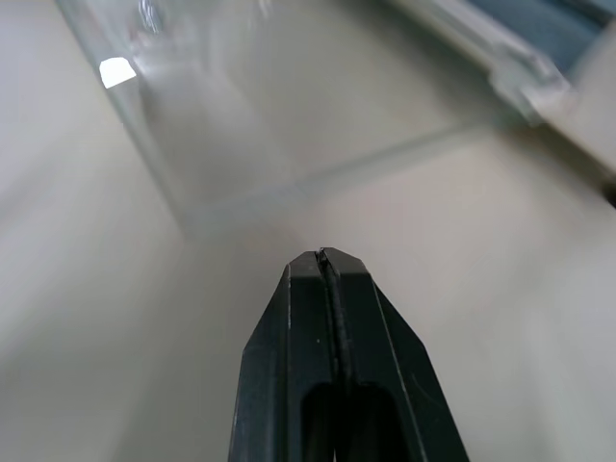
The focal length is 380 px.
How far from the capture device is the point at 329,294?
0.072m

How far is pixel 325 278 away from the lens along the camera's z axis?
0.077 meters

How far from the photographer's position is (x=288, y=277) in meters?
0.076

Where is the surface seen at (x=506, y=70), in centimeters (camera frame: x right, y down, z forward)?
(7.5, -5.9, 13.8)

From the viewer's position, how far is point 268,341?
6.4 centimetres

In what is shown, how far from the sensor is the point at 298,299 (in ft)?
0.229

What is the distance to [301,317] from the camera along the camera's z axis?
66mm

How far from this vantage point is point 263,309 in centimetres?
7.3

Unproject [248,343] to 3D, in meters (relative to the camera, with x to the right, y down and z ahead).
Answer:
(-0.009, 0.020, 0.066)

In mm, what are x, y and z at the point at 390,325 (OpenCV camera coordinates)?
(15, 16, 65)

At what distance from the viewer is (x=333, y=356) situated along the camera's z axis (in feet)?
0.198

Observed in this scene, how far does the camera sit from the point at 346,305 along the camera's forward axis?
6.7cm
